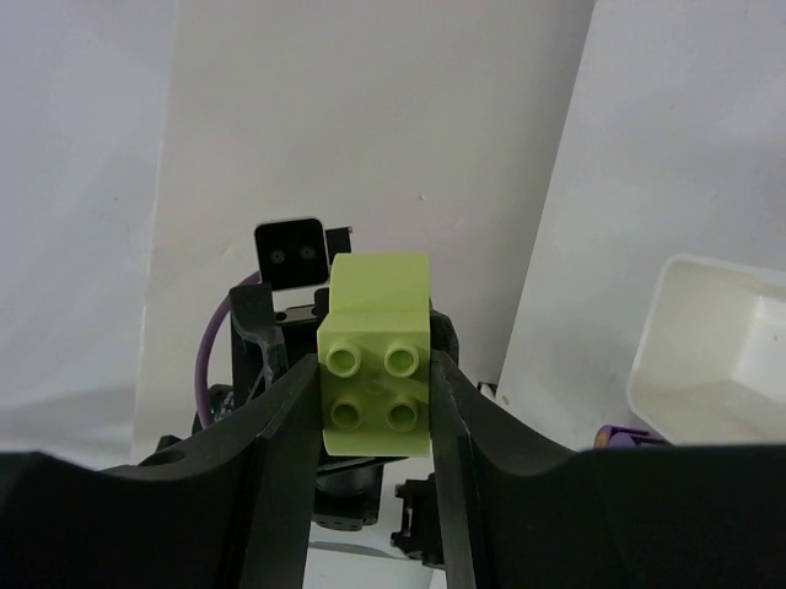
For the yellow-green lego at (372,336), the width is 3 centimeters.
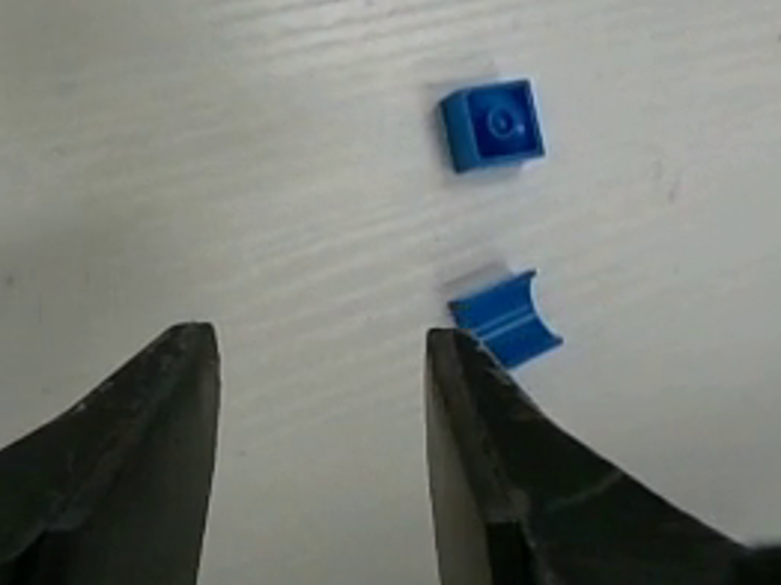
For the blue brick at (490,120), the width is 2 centimeters.
